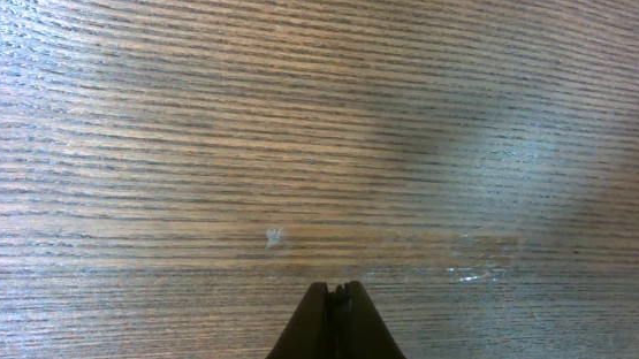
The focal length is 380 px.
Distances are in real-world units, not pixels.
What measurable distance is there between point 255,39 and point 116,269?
0.08m

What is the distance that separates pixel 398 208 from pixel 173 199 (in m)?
0.07

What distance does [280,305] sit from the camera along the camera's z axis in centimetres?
12.5

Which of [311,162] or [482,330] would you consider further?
[482,330]

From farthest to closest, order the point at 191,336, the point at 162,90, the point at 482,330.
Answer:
the point at 482,330
the point at 191,336
the point at 162,90

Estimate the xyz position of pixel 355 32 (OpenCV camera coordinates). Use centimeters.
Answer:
(1.0, -4.2, 10.4)

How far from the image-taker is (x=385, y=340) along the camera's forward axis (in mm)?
64

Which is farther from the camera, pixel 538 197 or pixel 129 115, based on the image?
pixel 538 197

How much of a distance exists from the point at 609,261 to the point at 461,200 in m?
0.08

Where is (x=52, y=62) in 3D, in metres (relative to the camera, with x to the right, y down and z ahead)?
(-0.066, -0.029, 0.094)

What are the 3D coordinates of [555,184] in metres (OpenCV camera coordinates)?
(0.085, 0.002, 0.130)

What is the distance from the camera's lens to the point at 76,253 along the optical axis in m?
0.11

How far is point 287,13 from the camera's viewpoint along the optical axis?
0.10 m

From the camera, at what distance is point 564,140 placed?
0.411ft

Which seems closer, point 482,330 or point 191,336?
point 191,336

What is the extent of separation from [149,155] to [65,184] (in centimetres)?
2.3

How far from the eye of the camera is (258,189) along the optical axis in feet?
0.37

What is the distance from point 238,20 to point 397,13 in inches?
1.75

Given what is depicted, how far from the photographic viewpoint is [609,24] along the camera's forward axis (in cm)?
11.6

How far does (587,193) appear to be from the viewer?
0.13m

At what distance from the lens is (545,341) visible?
15.1 cm

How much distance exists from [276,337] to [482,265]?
7.8 centimetres

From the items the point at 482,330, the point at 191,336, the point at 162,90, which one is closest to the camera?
the point at 162,90
